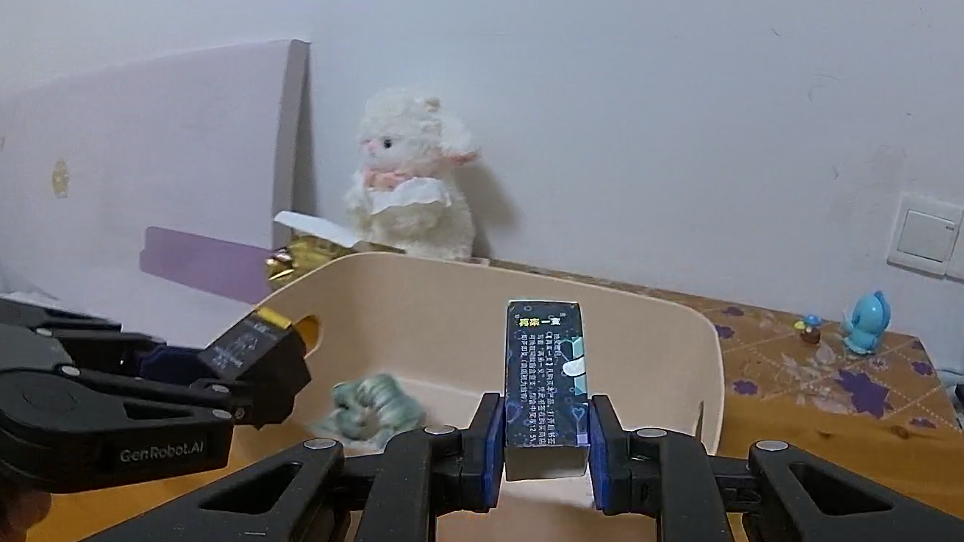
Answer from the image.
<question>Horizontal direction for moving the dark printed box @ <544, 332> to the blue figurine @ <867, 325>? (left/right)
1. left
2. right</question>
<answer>2.</answer>
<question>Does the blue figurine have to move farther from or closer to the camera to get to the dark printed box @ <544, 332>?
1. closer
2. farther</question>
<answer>1.</answer>
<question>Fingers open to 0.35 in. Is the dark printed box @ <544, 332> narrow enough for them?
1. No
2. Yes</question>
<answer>1.</answer>
